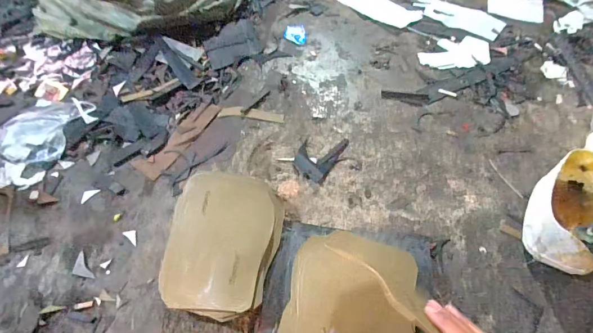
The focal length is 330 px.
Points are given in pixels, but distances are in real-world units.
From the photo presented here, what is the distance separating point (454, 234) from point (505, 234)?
0.309 ft

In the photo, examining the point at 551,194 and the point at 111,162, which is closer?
the point at 551,194

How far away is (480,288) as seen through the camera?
59.5 centimetres

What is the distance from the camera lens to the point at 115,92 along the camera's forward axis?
3.107 feet

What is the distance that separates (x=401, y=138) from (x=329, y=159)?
0.595 ft

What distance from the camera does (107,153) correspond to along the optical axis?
2.848 ft

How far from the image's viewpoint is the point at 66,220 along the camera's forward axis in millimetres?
763

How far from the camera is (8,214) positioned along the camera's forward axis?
767 millimetres

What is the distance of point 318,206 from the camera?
28.24 inches

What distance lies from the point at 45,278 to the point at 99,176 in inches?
9.97

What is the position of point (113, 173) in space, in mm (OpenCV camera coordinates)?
(-459, 18, 840)

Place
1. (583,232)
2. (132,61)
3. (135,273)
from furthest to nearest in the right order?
(132,61) > (135,273) > (583,232)

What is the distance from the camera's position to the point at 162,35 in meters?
1.03

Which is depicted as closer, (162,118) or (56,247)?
(56,247)

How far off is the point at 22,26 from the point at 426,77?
51.82 inches

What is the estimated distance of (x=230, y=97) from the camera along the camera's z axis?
0.90 meters

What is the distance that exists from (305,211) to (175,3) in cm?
75.8

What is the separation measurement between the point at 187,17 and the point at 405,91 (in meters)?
0.69

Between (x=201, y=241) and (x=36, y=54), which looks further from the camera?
(x=36, y=54)

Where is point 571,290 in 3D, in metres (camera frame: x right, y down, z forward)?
(0.459, 0.207, 0.558)

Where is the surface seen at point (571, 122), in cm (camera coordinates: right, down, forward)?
(67.0, -10.6, 81.5)

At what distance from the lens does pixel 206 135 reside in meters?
0.85

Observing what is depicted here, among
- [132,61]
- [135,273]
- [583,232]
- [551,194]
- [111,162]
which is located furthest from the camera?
[132,61]
